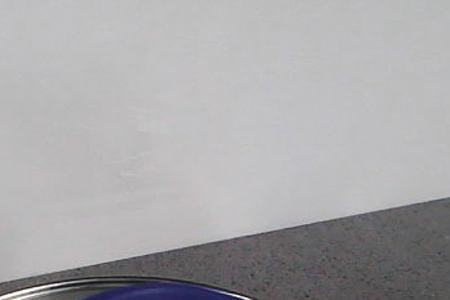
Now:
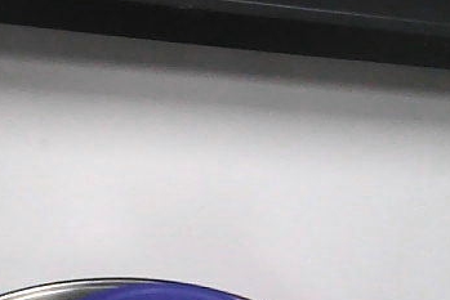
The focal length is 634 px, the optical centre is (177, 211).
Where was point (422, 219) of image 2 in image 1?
out of view
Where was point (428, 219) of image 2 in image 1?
out of view
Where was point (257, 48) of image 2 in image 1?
out of view
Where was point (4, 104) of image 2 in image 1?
out of view
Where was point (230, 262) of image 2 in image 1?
out of view
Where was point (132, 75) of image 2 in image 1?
out of view
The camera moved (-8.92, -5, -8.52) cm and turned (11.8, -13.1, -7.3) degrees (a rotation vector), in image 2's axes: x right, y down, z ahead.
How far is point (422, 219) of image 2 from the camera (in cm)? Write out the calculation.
Match in image 1: out of view, so can't triangulate
Depth ≈ 44.1 cm
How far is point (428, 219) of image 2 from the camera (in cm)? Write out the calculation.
Match in image 1: out of view, so can't triangulate
Depth ≈ 44.2 cm
